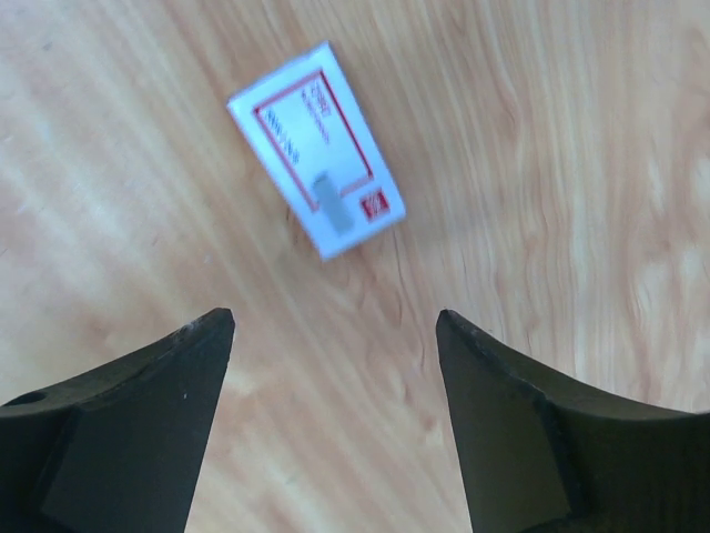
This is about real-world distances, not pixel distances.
Operator: From the point at (194,189), how far is the point at (662,307)?
Robot: 0.258 m
Operator: From the point at (154,214), how far is the point at (305,462)?
Robot: 0.167 m
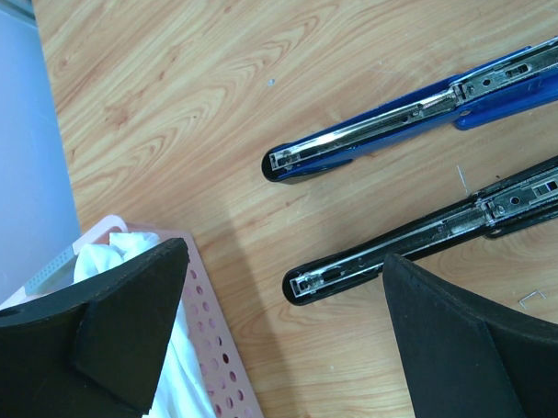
Operator: From the point at (439,178), how far is the point at (142,305)?
Robot: 0.210 m
Operator: From the point at (244,377), how far is the point at (345,111)?
Robot: 0.232 m
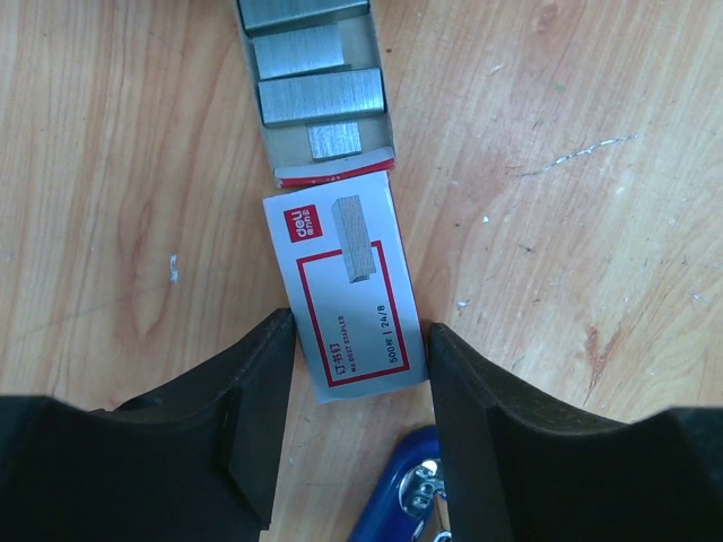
Operator: From the point at (410,198), how far is the point at (416,76)?
Robot: 0.038 m
Operator: From the point at (226,68), how far is the point at (382,149)?
Robot: 0.055 m
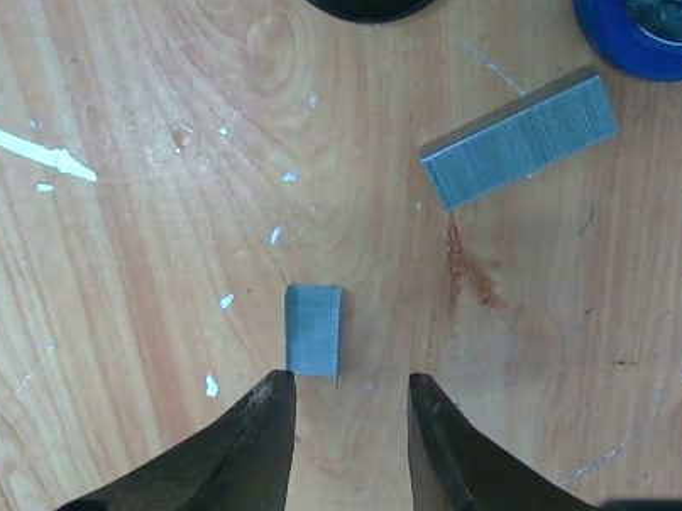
Operator: From the point at (655,4), how far is the point at (627,401)?
Robot: 0.096 m
Operator: From the point at (432,398), how far is the point at (373,225)?
Robot: 0.042 m
